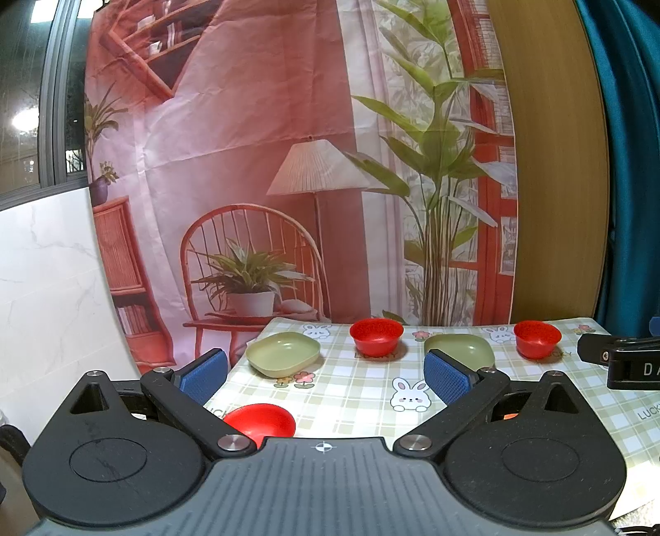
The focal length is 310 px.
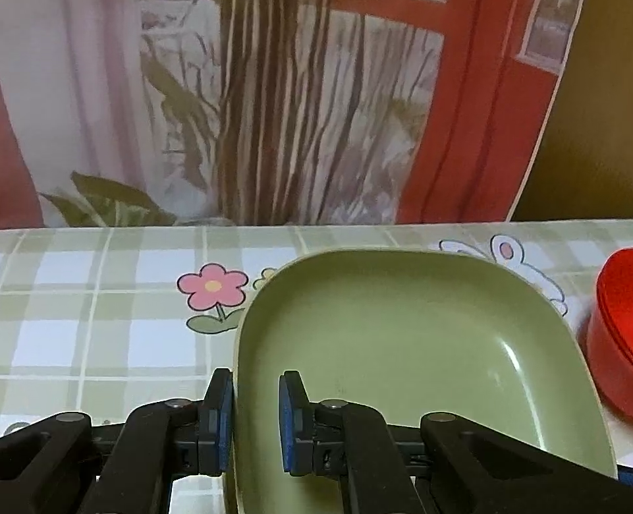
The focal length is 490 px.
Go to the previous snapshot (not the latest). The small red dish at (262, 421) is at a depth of 413 mm.
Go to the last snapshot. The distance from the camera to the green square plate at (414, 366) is 199 mm.
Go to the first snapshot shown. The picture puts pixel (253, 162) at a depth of 657 mm.
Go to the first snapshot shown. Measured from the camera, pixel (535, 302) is 664 mm away.
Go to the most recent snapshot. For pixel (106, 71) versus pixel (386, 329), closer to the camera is pixel (386, 329).
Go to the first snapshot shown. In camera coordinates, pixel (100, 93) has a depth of 638 mm.
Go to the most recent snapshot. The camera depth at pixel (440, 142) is 337 mm.
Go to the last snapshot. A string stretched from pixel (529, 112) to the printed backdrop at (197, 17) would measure 239 mm.
